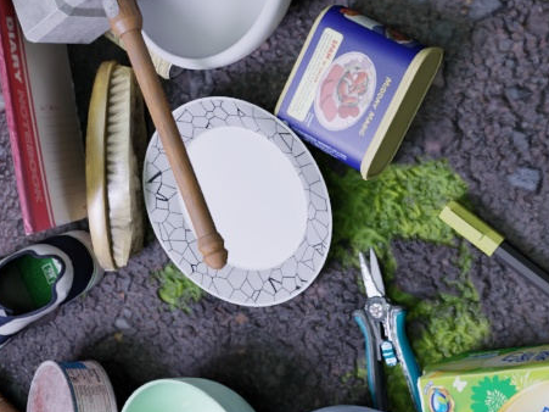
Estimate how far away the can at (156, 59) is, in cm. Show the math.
Endpoints: (108, 29), (174, 75)
Actual span ≈ 7.2 cm
Span in the image = √((174 − 108)² + (75 − 29)²) = 80 px
Focal length ≈ 1120 px
Depth = focal length × actual span / span in the image = 1120 × 7.2 / 80 = 100.8 cm
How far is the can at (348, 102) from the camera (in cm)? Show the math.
Endpoints: (386, 26), (323, 151)
Actual span ≈ 11.3 cm
Span in the image = √((386 − 323)² + (151 − 26)²) = 140 px
Depth = focal length × actual span / span in the image = 1120 × 11.3 / 140 = 90.4 cm
